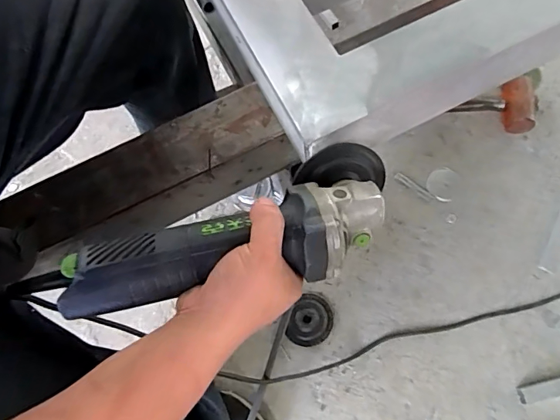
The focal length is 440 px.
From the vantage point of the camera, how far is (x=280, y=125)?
0.477m

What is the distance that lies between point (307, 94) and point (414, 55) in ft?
0.359

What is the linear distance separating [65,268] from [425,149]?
76.0 centimetres

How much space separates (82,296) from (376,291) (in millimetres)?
598

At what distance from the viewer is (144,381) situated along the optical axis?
0.924ft

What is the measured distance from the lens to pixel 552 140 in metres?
0.901

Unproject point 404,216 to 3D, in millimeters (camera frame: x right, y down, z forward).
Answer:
(251, 13, 867)

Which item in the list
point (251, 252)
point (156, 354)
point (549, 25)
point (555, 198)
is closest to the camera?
point (156, 354)

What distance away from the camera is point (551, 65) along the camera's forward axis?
3.162 ft

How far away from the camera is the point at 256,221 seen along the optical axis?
341 mm

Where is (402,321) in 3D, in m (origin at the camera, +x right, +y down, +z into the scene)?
(0.230, 0.208, 0.802)

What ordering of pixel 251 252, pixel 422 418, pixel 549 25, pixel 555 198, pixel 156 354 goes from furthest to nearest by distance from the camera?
pixel 555 198 > pixel 422 418 > pixel 549 25 > pixel 251 252 > pixel 156 354

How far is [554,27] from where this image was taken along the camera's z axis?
1.318 ft

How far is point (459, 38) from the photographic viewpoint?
15.95 inches

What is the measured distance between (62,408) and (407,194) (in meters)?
0.740

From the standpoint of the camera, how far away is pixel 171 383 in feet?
0.927

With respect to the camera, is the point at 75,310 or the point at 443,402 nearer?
the point at 75,310

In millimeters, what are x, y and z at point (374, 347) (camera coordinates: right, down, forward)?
(173, 252, 788)

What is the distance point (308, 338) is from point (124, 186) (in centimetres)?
46.9

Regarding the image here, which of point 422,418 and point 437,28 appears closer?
point 437,28

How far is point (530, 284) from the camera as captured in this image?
79.9 cm

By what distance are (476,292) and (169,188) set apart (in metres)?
0.619
